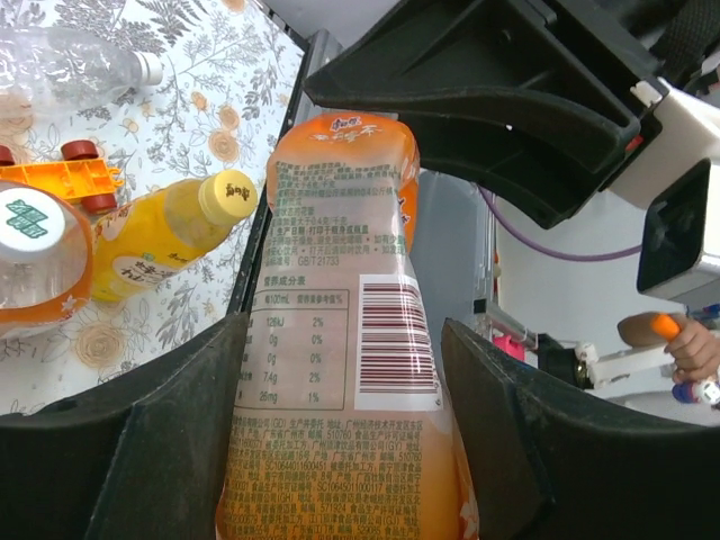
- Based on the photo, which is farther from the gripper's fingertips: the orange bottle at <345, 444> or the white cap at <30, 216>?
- the white cap
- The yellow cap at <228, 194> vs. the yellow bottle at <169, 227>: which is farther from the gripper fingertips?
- the yellow bottle
